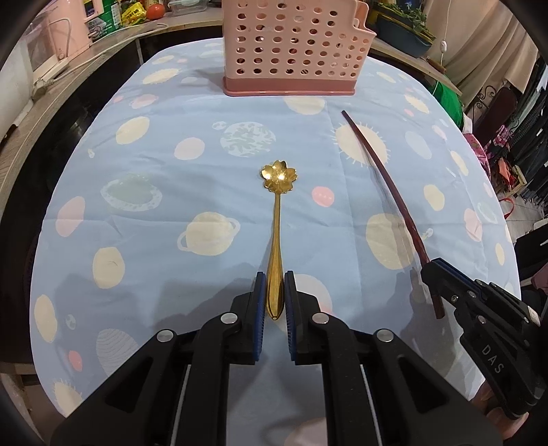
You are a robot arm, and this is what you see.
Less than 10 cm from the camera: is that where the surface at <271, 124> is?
No

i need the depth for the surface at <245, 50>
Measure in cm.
The surface at <245, 50> sits about 17.0 cm away.

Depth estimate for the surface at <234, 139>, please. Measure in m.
Approximately 0.186 m.

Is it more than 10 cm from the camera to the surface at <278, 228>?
Yes

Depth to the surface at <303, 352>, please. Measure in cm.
The depth is 6.4 cm.

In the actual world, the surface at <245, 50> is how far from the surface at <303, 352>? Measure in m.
~0.259 m

